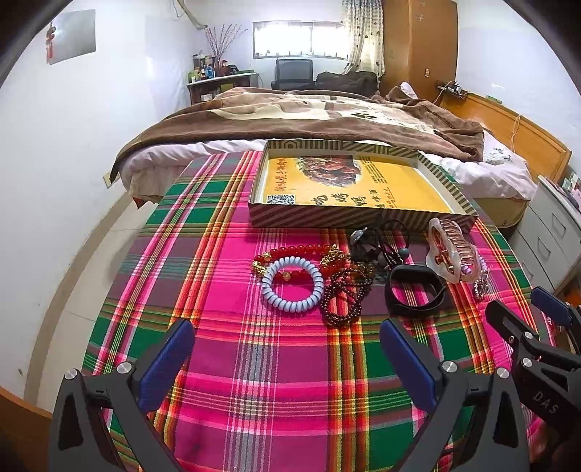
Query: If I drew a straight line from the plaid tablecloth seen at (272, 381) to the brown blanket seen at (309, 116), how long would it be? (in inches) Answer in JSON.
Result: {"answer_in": 38.2}
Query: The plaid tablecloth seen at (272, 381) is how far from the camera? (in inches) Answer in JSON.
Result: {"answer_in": 5.8}
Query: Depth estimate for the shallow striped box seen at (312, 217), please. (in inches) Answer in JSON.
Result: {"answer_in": 9.9}
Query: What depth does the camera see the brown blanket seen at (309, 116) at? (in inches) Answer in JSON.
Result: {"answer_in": 32.5}
